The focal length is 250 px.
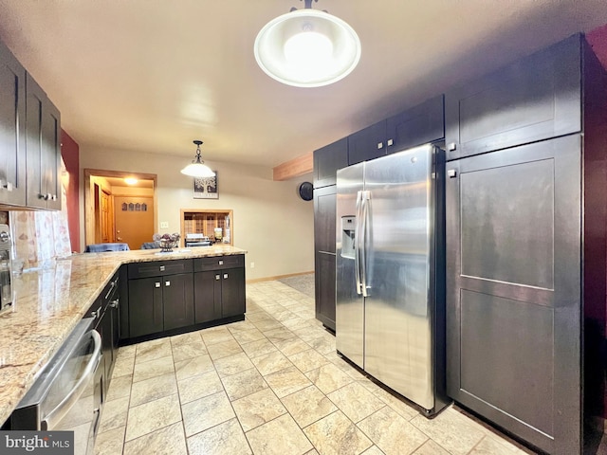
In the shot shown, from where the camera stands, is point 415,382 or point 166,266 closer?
point 415,382

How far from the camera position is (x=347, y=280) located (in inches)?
90.4

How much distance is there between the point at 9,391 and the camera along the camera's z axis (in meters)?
0.61

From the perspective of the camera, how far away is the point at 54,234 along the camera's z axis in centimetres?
262

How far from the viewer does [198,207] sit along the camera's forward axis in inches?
187

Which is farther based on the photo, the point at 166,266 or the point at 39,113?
the point at 166,266

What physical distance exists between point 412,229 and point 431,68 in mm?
1267

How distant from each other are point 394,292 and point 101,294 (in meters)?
2.01

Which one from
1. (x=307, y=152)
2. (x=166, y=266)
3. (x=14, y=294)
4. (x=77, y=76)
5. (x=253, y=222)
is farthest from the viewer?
(x=253, y=222)

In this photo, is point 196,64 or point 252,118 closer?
point 196,64

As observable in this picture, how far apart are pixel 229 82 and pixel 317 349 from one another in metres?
2.58

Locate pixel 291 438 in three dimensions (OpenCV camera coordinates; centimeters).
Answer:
(-7, 125, 150)

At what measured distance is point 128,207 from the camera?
666 centimetres

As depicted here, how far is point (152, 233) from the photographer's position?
6.45 meters

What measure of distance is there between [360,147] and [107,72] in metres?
2.17

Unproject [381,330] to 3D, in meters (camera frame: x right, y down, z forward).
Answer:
(0.60, 0.79, 1.94)

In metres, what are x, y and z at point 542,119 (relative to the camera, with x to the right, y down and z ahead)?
(1.23, -0.55, 1.30)

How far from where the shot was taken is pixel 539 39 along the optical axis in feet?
5.24

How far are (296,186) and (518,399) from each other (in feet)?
16.5

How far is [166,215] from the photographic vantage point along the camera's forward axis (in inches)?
176

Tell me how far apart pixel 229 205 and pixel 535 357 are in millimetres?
4738

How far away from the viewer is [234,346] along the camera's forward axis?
8.59ft

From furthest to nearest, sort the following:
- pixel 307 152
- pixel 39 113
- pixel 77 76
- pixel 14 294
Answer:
pixel 307 152
pixel 77 76
pixel 39 113
pixel 14 294
